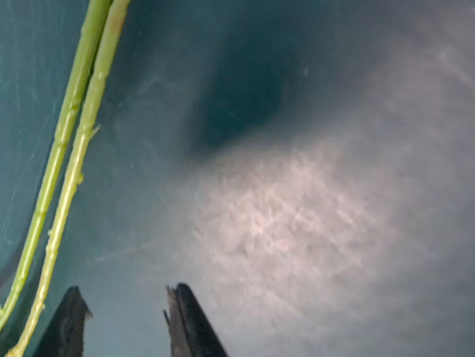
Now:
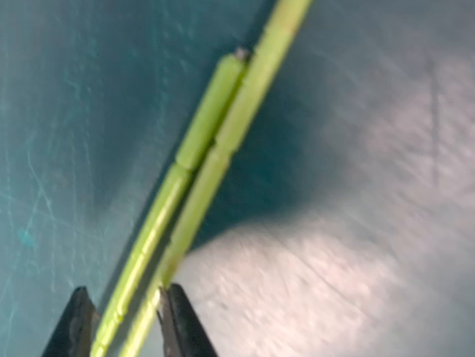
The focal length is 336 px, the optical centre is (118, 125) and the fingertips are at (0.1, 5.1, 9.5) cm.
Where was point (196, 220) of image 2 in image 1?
out of view
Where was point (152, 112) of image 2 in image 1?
out of view
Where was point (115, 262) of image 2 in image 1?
[70, 57]
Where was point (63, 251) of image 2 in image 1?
[24, 58]
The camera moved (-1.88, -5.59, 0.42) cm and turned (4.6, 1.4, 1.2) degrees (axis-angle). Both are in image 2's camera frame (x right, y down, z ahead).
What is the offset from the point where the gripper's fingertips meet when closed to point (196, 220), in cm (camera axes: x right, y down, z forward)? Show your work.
In image 1: out of view, so can't triangulate
Estimated depth ≈ 9.3 cm
Right of the camera = (x − centre x) × depth / focal length = (196 − 118) × 9.3 / 336 = 2.2 cm
Down from the camera = (y − centre y) × depth / focal length = (220 − 125) × 9.3 / 336 = 2.6 cm
Offset = (right, down, depth) − fingertips = (2.2, 2.6, 9.3) − (0.1, 5.1, 9.5) = (2.1, -2.5, -0.2) cm
Is that point where the fingertips would close? no
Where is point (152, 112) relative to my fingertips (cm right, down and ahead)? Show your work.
In image 1: out of view, so can't triangulate
Estimated depth ≈ 9.1 cm
Right of the camera = (x − centre x) × depth / focal length = (152 − 118) × 9.1 / 336 = 0.9 cm
Down from the camera = (y − centre y) × depth / focal length = (112 − 125) × 9.1 / 336 = -0.4 cm
Offset = (right, down, depth) − fingertips = (0.9, -0.4, 9.1) − (0.1, 5.1, 9.5) = (0.8, -5.5, -0.4) cm
Is that point where the fingertips would close? no
